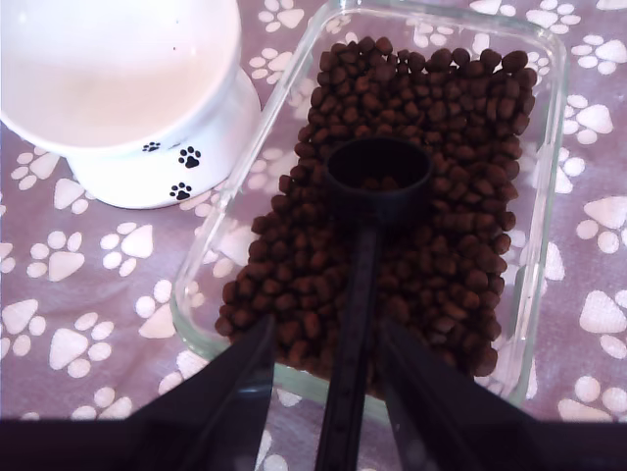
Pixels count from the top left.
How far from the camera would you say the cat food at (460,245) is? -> 0.18 m
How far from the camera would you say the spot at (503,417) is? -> 0.08 m
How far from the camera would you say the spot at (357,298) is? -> 0.15 m
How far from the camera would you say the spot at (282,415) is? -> 0.19 m
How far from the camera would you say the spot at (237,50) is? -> 0.22 m
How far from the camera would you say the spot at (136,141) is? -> 0.21 m
